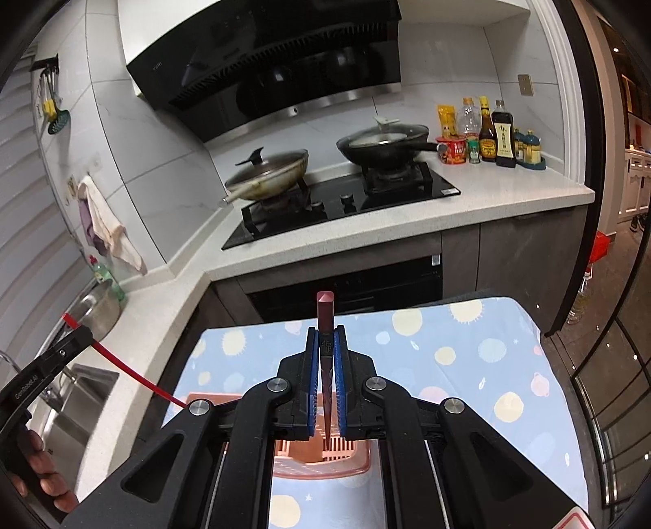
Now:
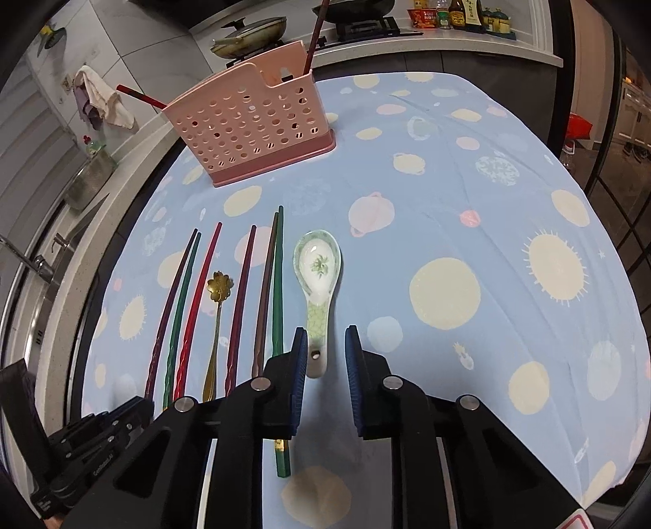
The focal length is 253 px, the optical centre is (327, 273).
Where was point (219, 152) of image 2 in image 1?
hidden
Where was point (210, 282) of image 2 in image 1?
out of view
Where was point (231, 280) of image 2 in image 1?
out of view
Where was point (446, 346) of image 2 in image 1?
out of view
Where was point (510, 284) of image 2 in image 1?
out of view
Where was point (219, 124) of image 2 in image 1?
hidden
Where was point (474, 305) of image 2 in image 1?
out of view
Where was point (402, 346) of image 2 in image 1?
out of view
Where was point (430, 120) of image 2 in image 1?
hidden
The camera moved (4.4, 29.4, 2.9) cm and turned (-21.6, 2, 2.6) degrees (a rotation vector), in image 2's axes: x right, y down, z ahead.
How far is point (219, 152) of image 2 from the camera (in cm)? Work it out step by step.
Same point in image 1: hidden, so can't triangulate
Depth ≈ 27.6 cm
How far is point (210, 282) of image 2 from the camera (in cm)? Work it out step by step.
Same point in image 1: out of view, so can't triangulate
Depth ≈ 21.5 cm
